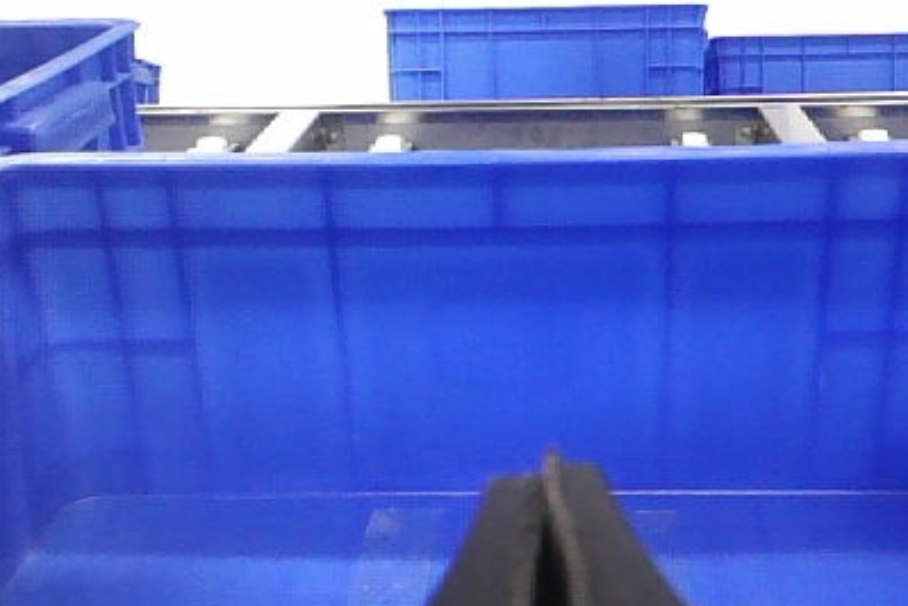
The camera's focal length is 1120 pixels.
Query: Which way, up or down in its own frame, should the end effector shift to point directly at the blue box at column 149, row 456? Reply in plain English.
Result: In the end effector's frame, pointing straight at the blue box at column 149, row 456 requires the gripper to move down.
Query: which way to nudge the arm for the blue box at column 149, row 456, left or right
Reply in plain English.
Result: Compared with the jaws, the blue box at column 149, row 456 is off to the left.
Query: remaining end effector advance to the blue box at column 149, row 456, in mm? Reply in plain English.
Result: Only counting the approach direction, the blue box at column 149, row 456 is forward of the fingertip plane by 338mm.
